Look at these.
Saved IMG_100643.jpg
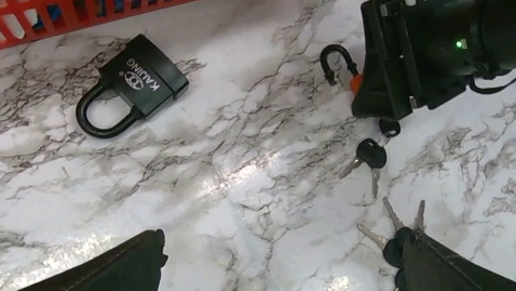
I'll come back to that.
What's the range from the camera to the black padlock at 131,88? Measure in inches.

approx. 13.2 inches

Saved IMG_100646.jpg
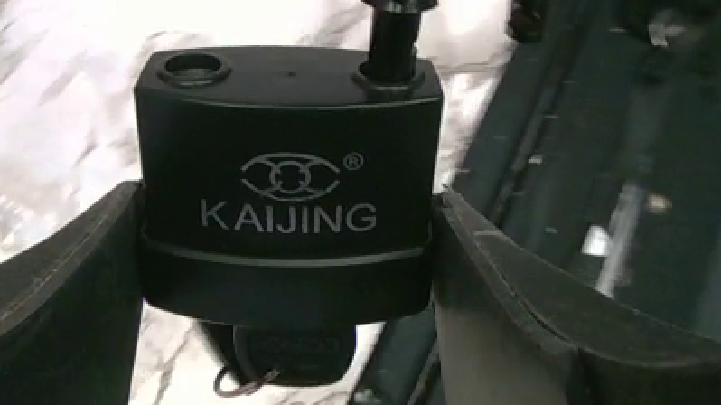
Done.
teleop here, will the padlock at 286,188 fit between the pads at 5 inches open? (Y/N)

Y

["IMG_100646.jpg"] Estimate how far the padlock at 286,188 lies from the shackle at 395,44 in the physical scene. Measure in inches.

approx. 1.2 inches

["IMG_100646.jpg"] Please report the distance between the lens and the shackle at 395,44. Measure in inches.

approx. 4.8 inches

